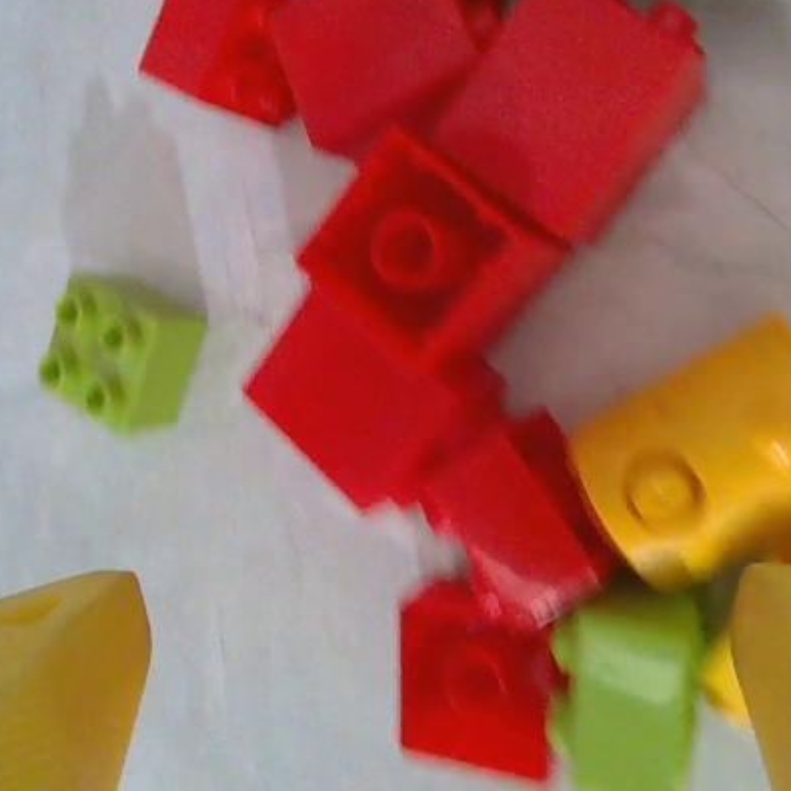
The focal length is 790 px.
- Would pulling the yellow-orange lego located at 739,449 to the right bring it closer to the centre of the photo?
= no
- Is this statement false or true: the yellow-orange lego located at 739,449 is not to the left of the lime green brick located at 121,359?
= true
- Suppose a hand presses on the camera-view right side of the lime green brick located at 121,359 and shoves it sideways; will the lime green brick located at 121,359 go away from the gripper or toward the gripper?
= away from the gripper
